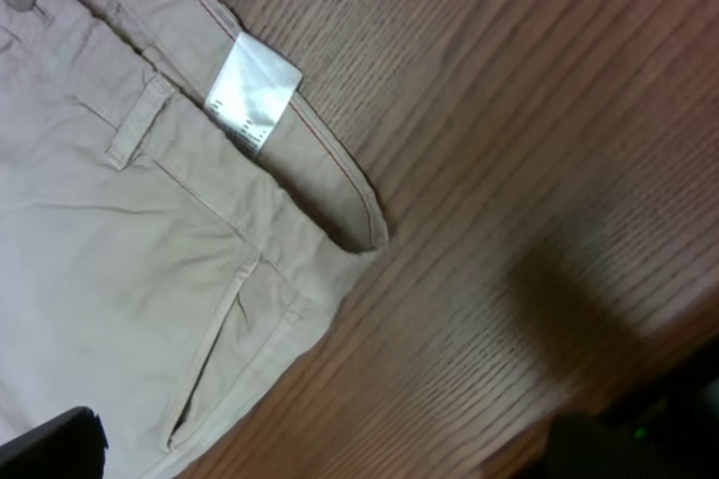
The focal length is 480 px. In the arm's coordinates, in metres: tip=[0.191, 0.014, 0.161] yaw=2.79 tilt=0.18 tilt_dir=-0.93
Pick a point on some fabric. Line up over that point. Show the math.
Fabric: at (126, 291)
Going straight down, the gripper lands at: (373, 223)
Error right in the picture: about -0.153 m
Error up in the picture: about -0.051 m
Picture right, in the arm's axes = (cos(yaw), sin(yaw)) = (cos(2.79), sin(2.79)) = (-0.939, 0.344)
Picture up, in the arm's axes = (-sin(yaw), cos(yaw)) = (-0.344, -0.939)
Move = error right * picture right + error up * picture up = -0.153 * (-0.939, 0.344) + (-0.051) * (-0.344, -0.939) = (0.161, -0.005) m
New position = tip + move = (0.191, 0.014) + (0.161, -0.005) = (0.352, 0.009) m
Length of the move = sqrt(0.161^2 + (-0.005)^2) = 0.161 m
Lined up already (within 0.02 m)? 0.161 >= 0.02, so no
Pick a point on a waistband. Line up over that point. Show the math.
Waistband: at (103, 73)
Going straight down, the gripper lands at: (373, 223)
Error right in the picture: about -0.148 m
Error up in the picture: about 0.077 m
Picture right, in the arm's axes = (cos(yaw), sin(yaw)) = (cos(2.79), sin(2.79)) = (-0.939, 0.344)
Picture up, in the arm's axes = (-sin(yaw), cos(yaw)) = (-0.344, -0.939)
Move = error right * picture right + error up * picture up = -0.148 * (-0.939, 0.344) + 0.077 * (-0.344, -0.939) = (0.112, -0.123) m
New position = tip + move = (0.191, 0.014) + (0.112, -0.123) = (0.303, -0.109) m
Length of the move = sqrt(0.112^2 + (-0.123)^2) = 0.166 m
Lined up already (within 0.02 m)? 0.166 >= 0.02, so no
